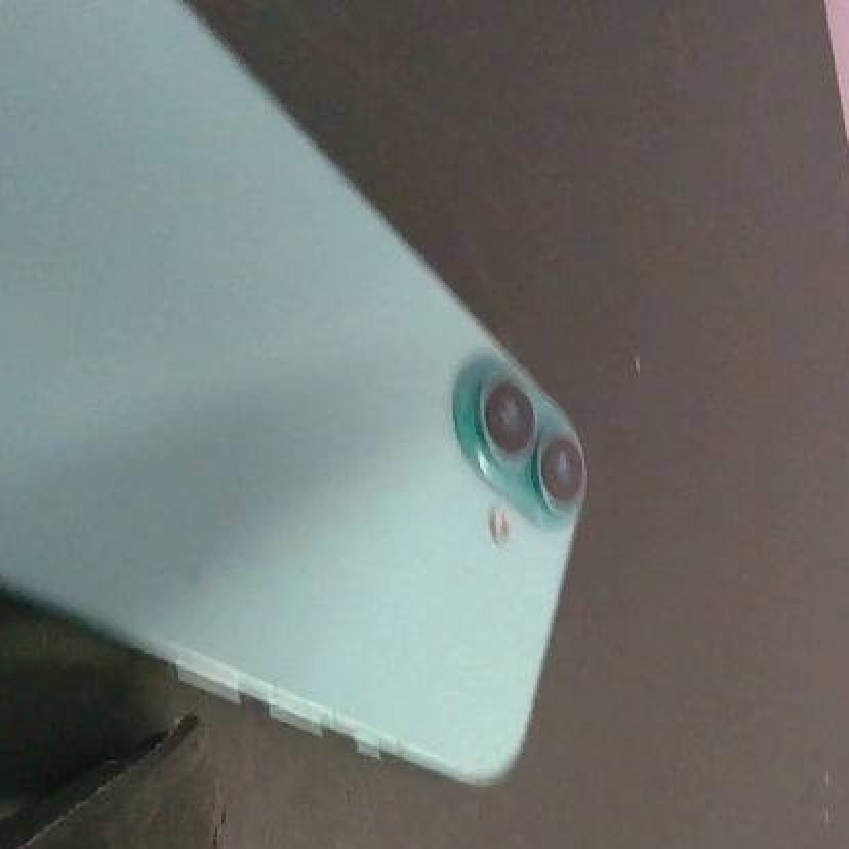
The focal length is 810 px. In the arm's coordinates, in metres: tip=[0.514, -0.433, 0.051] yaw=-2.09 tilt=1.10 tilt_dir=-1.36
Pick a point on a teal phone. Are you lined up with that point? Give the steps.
Teal phone: pixel (193, 409)
Spot straight below the gripper: (368, 756)
Offset right in the picture ≈ -0.030 m
Offset up in the picture ≈ 0.043 m
Picture right, in the arm's axes = (cos(yaw), sin(yaw)) = (cos(-2.09), sin(-2.09)) = (-0.496, -0.868)
Picture up, in the arm's axes = (-sin(yaw), cos(yaw)) = (0.868, -0.496)
Move = offset right · picture right + offset up · picture up = -0.030 · (-0.496, -0.868) + 0.043 · (0.868, -0.496) = (0.052, 0.005) m
Target = tip + move = (0.514, -0.433) + (0.052, 0.005) = (0.566, -0.428) m
Length of the move = √(0.052² + 0.005²) = 0.052 m
Lined up (within 0.02 m)? 0.052 ≥ 0.02, so no
